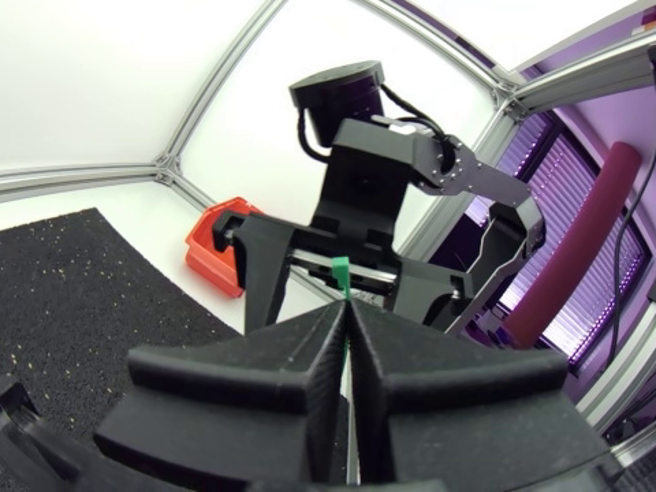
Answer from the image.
Check: the spot at column 380, row 269 nearer than 80 mm to camera? Yes or no?
Answer: No
depth check: the spot at column 324, row 140 vs the spot at column 499, row 293, which is farther
Answer: The spot at column 499, row 293
is the spot at column 230, row 14 more distant from the lens than the spot at column 137, row 335
Yes or no?
Answer: Yes
